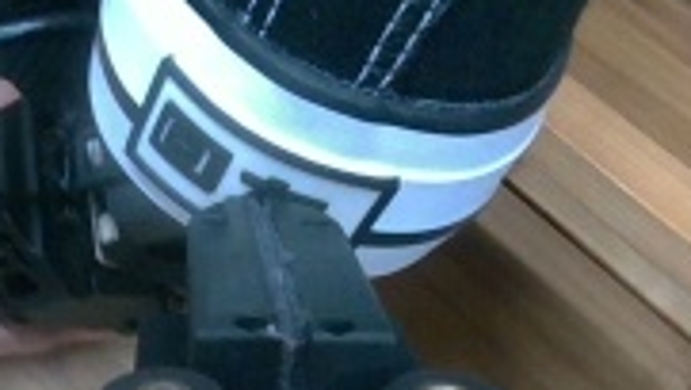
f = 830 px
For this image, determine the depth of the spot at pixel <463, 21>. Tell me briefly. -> That's 13.6cm.
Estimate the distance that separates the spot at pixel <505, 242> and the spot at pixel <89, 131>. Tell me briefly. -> 25.9cm or so.
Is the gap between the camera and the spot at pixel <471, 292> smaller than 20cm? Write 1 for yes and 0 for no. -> 0
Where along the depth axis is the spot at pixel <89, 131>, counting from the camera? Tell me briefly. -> Its depth is about 22.0cm.
